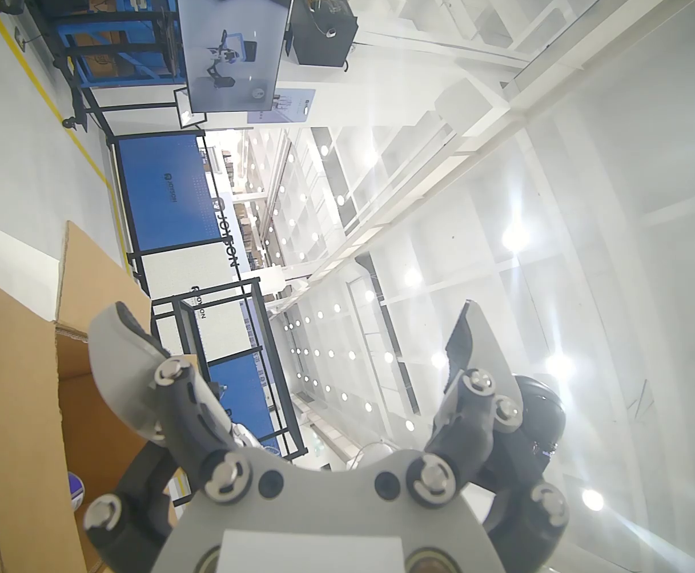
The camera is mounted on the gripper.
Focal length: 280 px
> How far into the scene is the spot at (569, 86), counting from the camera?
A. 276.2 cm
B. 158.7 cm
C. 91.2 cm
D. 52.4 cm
A
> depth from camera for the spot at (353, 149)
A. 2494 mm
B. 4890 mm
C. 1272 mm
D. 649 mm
B
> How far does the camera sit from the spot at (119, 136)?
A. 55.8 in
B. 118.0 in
B
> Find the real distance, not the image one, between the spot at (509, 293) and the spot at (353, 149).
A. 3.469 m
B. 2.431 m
A
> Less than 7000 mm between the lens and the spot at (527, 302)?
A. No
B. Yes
B
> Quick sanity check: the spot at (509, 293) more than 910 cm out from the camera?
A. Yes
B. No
B
